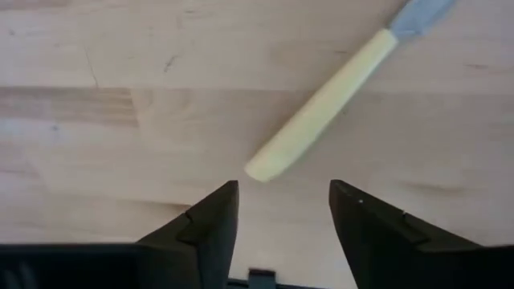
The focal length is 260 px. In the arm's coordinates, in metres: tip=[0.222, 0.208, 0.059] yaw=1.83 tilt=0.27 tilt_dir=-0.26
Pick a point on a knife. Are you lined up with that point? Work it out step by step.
Knife: pixel (306, 128)
Going straight down, the gripper lands at: (288, 129)
Offset right in the image ~ 0.010 m
Offset up in the image ~ 0.002 m
Image right, in the arm's axes = (cos(yaw), sin(yaw)) = (cos(1.83), sin(1.83)) = (-0.256, 0.967)
Image up, in the arm's axes = (-sin(yaw), cos(yaw)) = (-0.967, -0.256)
Move = offset right * image right + offset up * image up = 0.010 * (-0.256, 0.967) + 0.002 * (-0.967, -0.256) = (-0.004, 0.009) m
Goal = tip + move = (0.222, 0.208) + (-0.004, 0.009) = (0.218, 0.217) m
Distance to move = sqrt((-0.004)**2 + 0.009**2) = 0.010 m
Lined up (within 0.02 m)? 0.010 < 0.02, so yes
